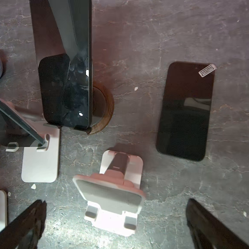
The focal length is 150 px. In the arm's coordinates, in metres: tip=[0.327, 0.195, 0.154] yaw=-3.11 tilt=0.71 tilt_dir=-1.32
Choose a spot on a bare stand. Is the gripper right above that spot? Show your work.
Bare stand: at (110, 194)
Spot straight below the gripper: (117, 197)
Error right in the picture ≈ -0.007 m
Error up in the picture ≈ 0.001 m
Picture right, in the arm's axes = (cos(yaw), sin(yaw)) = (cos(-3.11), sin(-3.11)) = (-1.000, -0.032)
Picture up, in the arm's axes = (-sin(yaw), cos(yaw)) = (0.032, -1.000)
Move = error right * picture right + error up * picture up = -0.007 * (-1.000, -0.032) + 0.001 * (0.032, -1.000) = (0.007, -0.001) m
New position = tip + move = (0.327, 0.195) + (0.007, -0.001) = (0.334, 0.194) m
Length of the move = sqrt(0.007^2 + (-0.001)^2) = 0.007 m
Lined up (within 0.02 m)? 0.007 < 0.02, so yes
